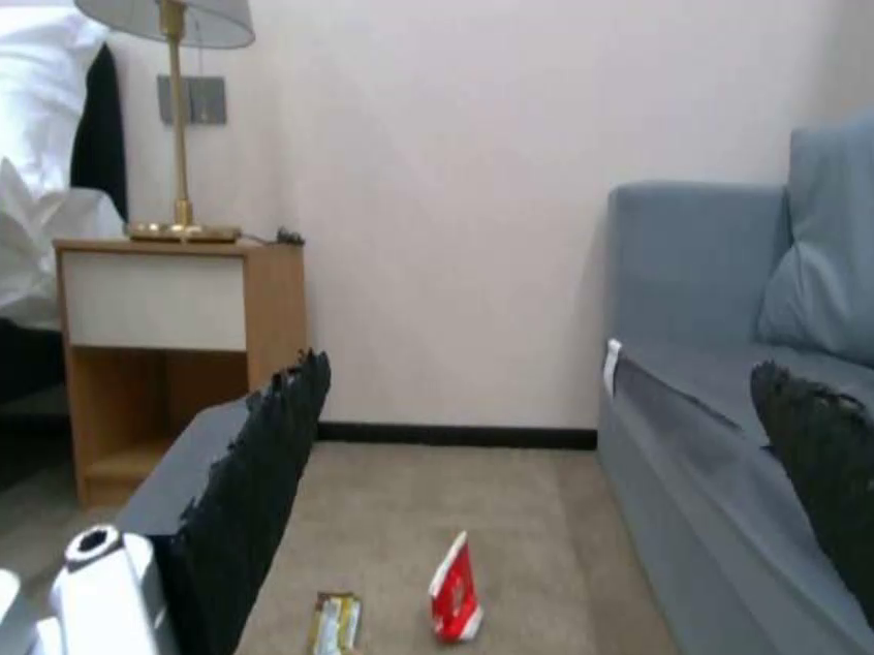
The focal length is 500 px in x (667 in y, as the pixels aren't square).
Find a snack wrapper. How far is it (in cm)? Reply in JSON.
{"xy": [338, 629], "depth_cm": 77.4}
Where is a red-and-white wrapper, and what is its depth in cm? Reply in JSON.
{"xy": [455, 592], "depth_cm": 80.9}
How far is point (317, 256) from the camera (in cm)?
141.4
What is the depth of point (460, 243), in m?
1.413
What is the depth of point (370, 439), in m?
1.482
